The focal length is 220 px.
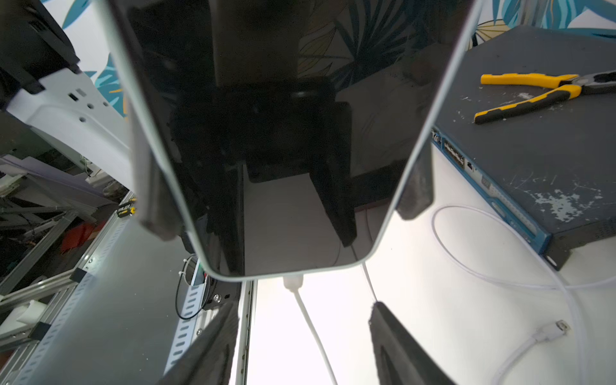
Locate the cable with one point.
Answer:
(312,323)

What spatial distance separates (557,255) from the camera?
0.771 feet

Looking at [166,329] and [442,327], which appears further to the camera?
[166,329]

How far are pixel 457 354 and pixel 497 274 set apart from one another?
103 millimetres

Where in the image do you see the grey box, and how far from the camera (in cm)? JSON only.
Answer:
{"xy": [533, 159], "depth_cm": 28.8}

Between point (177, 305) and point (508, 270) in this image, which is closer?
point (508, 270)

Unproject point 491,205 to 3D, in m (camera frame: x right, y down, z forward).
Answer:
(0.273, 0.022, 0.311)

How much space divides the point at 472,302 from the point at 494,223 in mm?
114

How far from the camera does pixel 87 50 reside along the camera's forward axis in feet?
1.569

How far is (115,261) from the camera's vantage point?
22.81 inches

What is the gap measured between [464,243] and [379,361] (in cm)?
30.0

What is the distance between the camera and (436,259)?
29.6 centimetres

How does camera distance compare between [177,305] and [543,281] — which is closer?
[543,281]

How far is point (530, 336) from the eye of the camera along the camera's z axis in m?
0.218

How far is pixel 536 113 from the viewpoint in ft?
1.078

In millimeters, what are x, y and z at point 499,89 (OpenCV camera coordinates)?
(358, -168, 392)

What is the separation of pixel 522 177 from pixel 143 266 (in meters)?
0.736

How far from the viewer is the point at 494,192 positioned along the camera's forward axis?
11.78 inches

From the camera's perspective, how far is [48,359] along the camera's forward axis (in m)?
0.436
